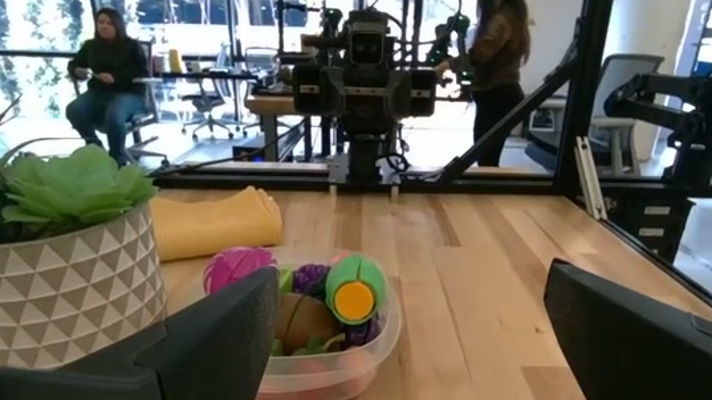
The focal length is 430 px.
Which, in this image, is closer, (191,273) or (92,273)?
(92,273)

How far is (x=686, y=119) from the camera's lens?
746 millimetres

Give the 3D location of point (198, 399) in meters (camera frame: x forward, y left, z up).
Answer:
(0.068, 0.025, -0.032)

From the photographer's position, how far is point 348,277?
0.309 meters

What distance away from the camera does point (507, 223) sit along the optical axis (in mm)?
637

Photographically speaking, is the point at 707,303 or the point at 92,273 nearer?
the point at 92,273

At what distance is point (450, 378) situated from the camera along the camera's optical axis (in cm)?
33.4

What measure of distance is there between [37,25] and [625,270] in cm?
539.5

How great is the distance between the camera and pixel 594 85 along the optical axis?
0.696m

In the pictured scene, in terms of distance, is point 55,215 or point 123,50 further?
point 123,50

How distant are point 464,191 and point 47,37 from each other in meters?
5.035

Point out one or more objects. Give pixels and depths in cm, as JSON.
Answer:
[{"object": "tupperware", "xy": [317, 371], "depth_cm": 28.3}]

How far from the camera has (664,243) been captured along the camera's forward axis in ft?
2.511

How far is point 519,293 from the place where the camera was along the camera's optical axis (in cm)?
45.1

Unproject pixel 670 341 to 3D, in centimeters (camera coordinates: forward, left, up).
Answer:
(6.4, -4.9, -2.2)

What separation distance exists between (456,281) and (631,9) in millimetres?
4440

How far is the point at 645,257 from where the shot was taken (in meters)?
0.533

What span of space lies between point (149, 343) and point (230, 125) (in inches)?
175.08
